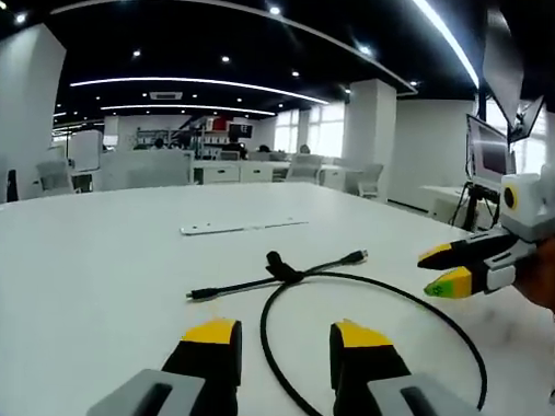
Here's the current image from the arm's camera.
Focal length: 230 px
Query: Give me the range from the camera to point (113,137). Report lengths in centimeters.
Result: 504.6 centimeters
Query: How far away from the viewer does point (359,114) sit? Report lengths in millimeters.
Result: 4279 millimeters
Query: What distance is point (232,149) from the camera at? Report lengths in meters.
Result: 4.909 meters
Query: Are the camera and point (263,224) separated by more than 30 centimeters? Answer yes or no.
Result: yes
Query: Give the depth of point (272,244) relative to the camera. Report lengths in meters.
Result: 0.416 meters
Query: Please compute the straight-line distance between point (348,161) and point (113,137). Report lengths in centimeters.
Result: 616.8 centimeters
